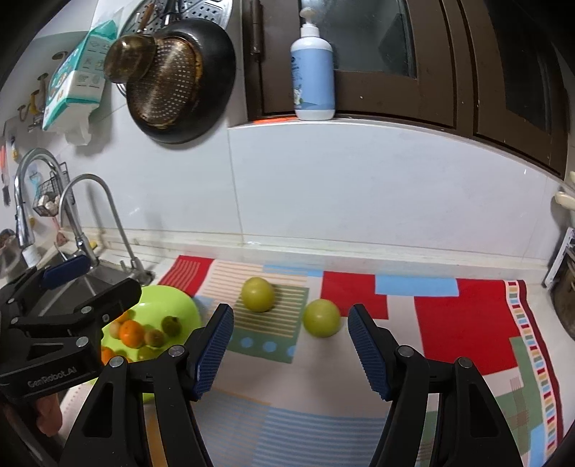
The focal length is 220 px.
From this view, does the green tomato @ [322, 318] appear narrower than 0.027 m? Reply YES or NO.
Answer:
NO.
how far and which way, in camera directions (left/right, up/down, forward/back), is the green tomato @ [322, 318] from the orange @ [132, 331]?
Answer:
0.253 m to the right; 0.030 m up; 0.024 m forward.
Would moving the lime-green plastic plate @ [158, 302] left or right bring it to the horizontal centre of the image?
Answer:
Right.
